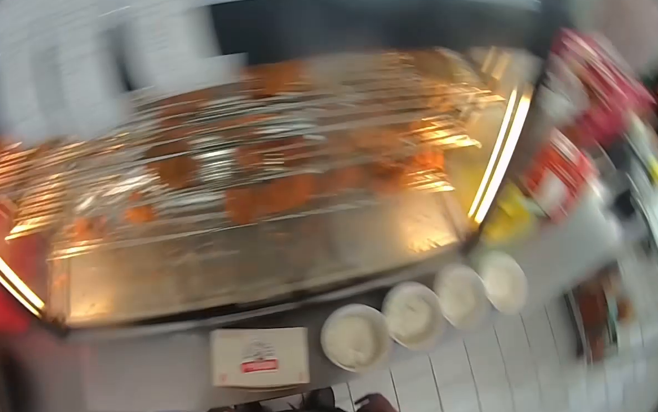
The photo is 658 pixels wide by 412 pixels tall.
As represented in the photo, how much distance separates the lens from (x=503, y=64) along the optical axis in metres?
0.451

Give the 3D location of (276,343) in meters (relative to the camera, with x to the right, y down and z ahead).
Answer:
(-0.090, 0.252, 0.586)

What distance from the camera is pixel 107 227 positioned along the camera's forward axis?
516 millimetres

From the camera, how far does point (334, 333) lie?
0.607 m

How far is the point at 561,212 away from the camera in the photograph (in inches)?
33.14

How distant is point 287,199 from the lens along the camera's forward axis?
0.576 meters

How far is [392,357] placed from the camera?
133.0 cm

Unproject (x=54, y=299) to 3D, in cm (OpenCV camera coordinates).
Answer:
(-51.8, 19.2, 48.3)

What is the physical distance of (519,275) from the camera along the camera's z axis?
69.8cm

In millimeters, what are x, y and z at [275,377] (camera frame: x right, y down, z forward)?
(-85, 308, 552)

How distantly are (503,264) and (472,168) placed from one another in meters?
0.245

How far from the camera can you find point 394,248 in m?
0.656

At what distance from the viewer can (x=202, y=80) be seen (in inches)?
9.21

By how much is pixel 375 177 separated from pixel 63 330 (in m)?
0.657
